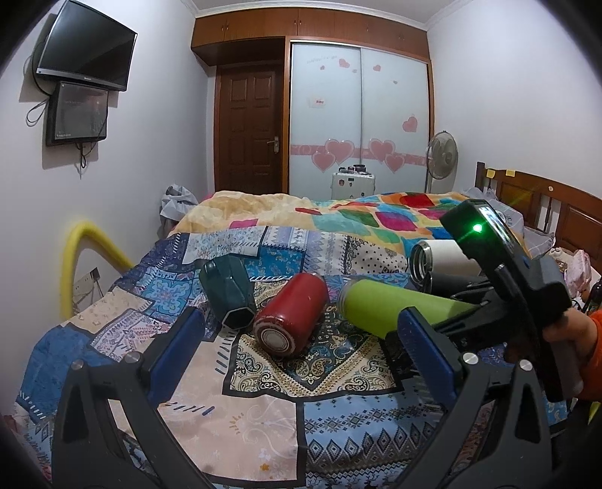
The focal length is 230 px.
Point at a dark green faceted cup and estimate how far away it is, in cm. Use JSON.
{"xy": [225, 293], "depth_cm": 26.7}
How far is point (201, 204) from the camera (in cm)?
80.3
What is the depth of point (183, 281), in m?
0.550
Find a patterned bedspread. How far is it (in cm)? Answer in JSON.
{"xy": [263, 394], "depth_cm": 17.7}
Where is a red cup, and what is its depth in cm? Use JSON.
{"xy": [289, 316], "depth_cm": 22.3}
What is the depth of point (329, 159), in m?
2.070
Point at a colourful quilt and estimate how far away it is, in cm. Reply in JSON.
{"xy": [376, 214], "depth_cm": 86.2}
